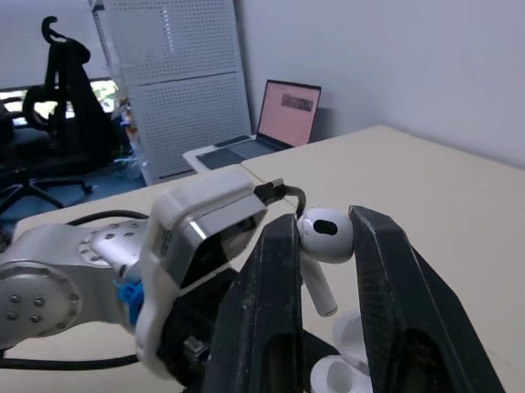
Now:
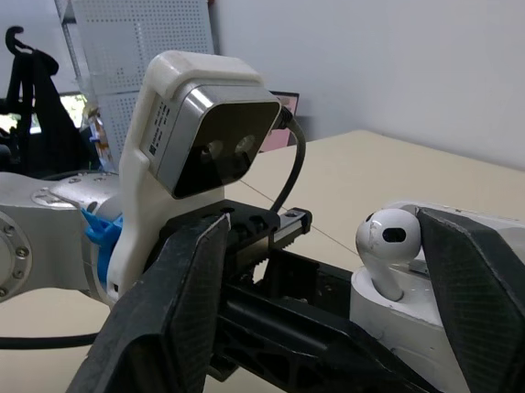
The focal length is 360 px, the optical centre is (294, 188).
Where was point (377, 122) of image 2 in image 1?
[398, 118]
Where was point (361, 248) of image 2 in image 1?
moved
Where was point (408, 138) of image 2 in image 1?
[428, 136]
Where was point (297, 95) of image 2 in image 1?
[319, 88]
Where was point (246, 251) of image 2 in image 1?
hidden
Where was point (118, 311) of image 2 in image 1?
on the gripper
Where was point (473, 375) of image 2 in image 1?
on the gripper
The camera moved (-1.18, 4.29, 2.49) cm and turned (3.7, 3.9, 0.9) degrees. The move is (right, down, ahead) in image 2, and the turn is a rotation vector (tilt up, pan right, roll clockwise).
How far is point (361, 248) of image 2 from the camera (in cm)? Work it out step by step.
In image 1: it moved, so can't triangulate
Estimated depth ≈ 10.2 cm
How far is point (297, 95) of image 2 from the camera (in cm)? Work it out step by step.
In image 1: (319, 88)
Lens distortion: small
With the camera's turn undone = (319, 88) rotated by (-3.7, -3.9, -0.9) degrees = (293, 113)
Parallax in y = 113 - 95 = 18 px
Pixels from centre = 113 - 188 = -75 px
Depth = (focal length × move down - pixels from centre × move ahead) / parallax = (360 × 4.29 - (-75) × 2.49) / 18 = (1544.4 - (-186.75)) / 18 = 1731.15 / 18 = 96.2 cm
